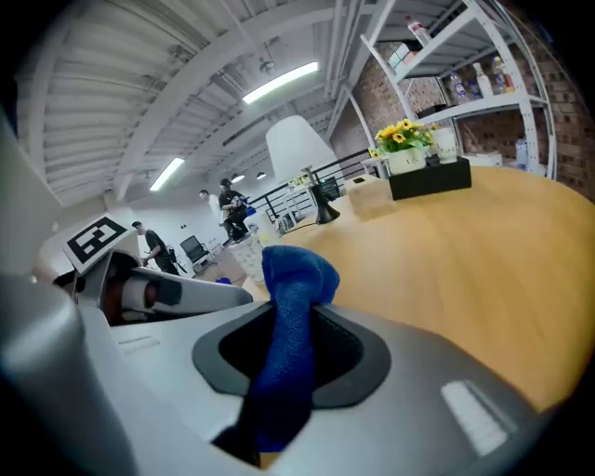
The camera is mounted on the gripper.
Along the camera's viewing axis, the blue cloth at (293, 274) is 102 mm out.
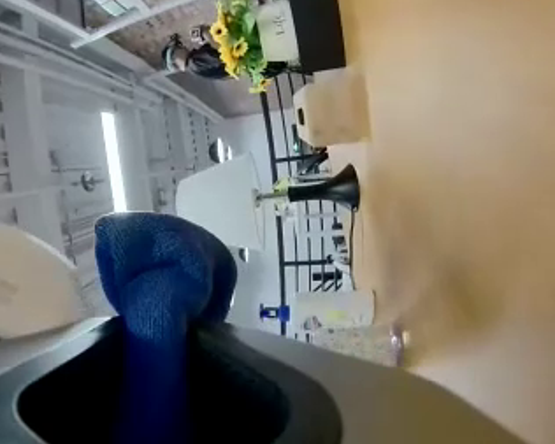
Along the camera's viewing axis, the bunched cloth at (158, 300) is 89 mm out.
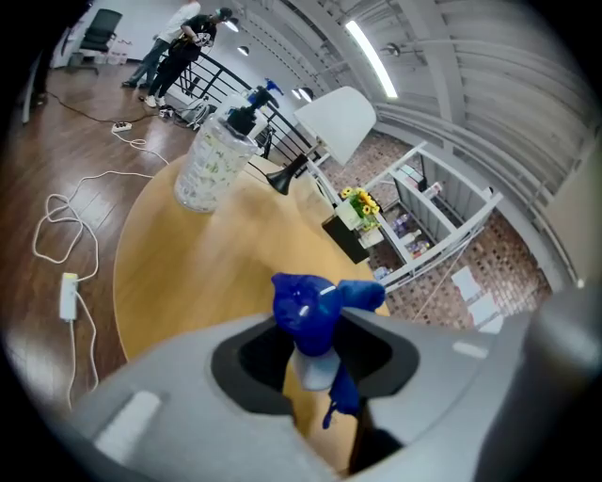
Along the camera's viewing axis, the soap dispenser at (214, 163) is 125 mm out.
